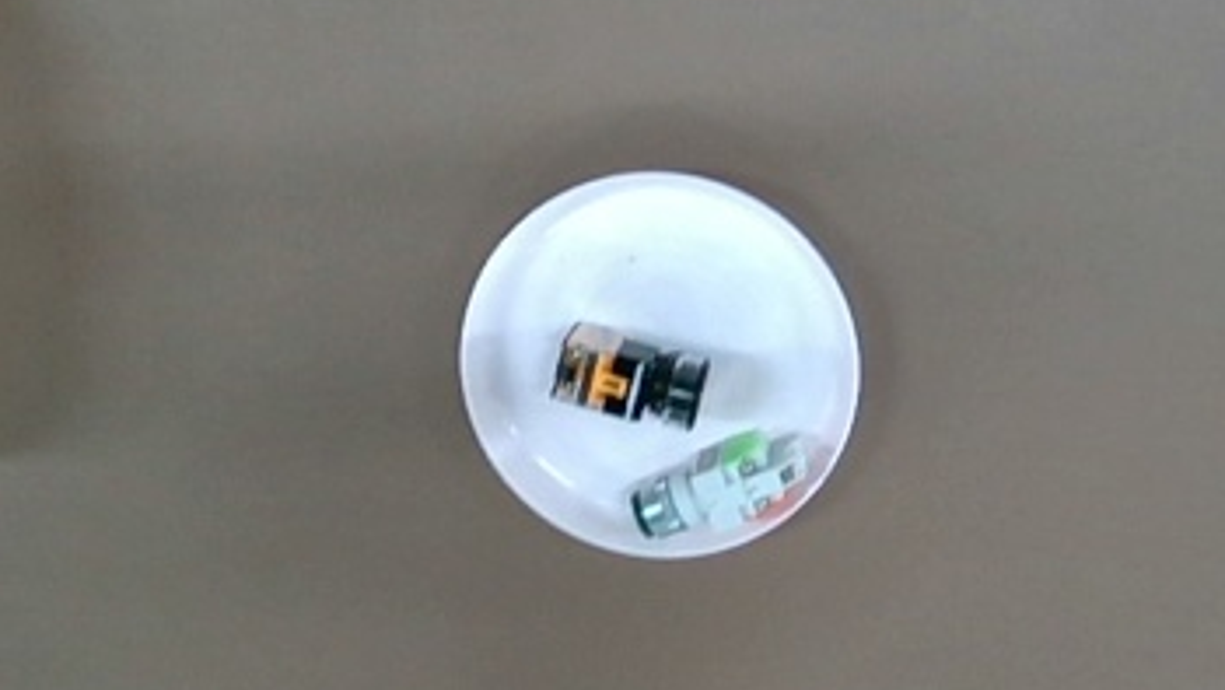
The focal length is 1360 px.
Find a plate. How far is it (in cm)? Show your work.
Position in the image: (691, 264)
Edges: (520, 225), (802, 507)
Size in pixels = sqrt((802 - 520)^2 + (507 - 225)^2) = 399 px
Physical size: about 18.3 cm
Distance = focal length * physical size / size in pixels = 1360 * 18.3 / 399 = 62.4 cm
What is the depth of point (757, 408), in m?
0.638
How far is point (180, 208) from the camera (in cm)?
63.7
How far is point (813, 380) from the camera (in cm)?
63.2
